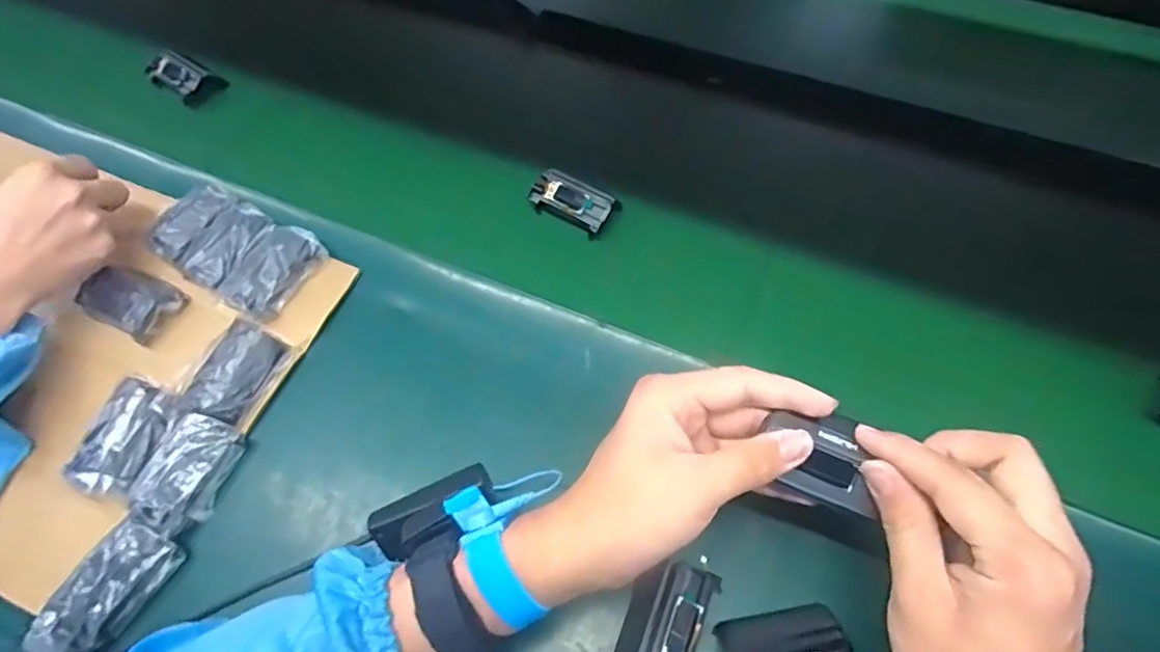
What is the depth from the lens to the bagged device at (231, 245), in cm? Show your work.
Edges: (256, 207), (191, 280)
Physical size across the line of sight: about 7.9 cm
Apparent size = sqrt((256 - 191)^2 + (280 - 207)^2) = 98 px
Focal length: about 630 px
Depth = focal length * physical size / apparent size = 630 * 7.9 / 98 = 50.8 cm
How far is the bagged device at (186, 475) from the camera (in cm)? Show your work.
Edges: (223, 422), (153, 528)
Physical size across the line of sight: about 8.4 cm
Apparent size = sqrt((223 - 153)^2 + (528 - 422)^2) = 127 px
Depth = focal length * physical size / apparent size = 630 * 8.4 / 127 = 41.7 cm
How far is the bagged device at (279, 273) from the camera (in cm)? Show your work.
Edges: (310, 231), (238, 309)
Physical size across the line of sight: about 8.4 cm
Apparent size = sqrt((310 - 238)^2 + (309 - 231)^2) = 106 px
Depth = focal length * physical size / apparent size = 630 * 8.4 / 106 = 49.9 cm
